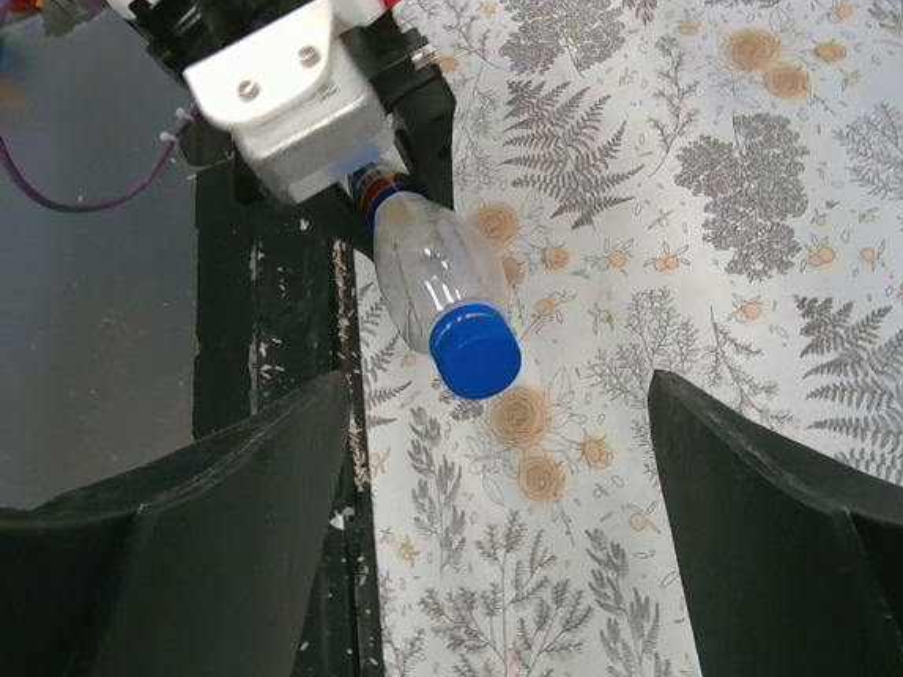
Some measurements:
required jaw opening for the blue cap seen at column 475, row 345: 29 millimeters.
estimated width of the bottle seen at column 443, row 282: 51 millimeters.
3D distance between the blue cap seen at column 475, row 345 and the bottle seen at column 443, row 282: 37 millimeters.
